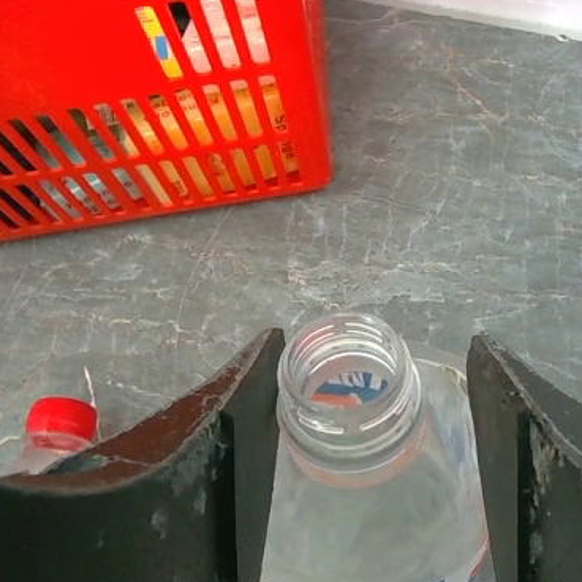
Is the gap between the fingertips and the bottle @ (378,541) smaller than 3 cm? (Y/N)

N.

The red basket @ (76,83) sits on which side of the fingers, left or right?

left

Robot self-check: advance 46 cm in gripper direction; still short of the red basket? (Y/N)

N.

